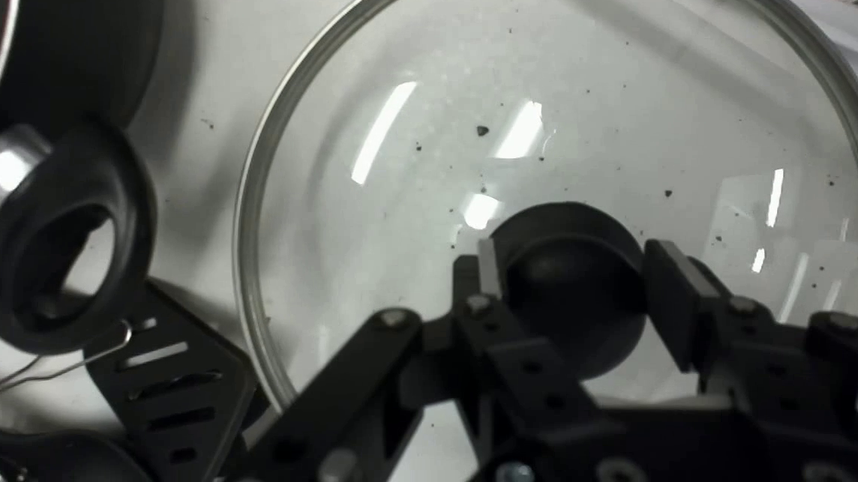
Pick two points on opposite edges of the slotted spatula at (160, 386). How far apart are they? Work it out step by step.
Physical span ≈ 7.5 cm
Edges: (116, 353), (232, 441)
Apparent span = sqrt((232 - 116)^2 + (441 - 353)^2) = 146 px
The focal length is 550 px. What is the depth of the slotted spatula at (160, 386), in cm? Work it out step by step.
Depth = focal length * physical span / apparent span = 550 * 7.5 / 146 = 28.3 cm
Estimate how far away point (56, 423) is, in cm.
30.5
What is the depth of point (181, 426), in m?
0.281
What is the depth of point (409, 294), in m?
0.288
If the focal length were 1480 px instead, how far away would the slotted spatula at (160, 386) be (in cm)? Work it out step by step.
Depth = focal length * physical span / apparent span = 1480 * 7.5 / 146 = 76.0 cm
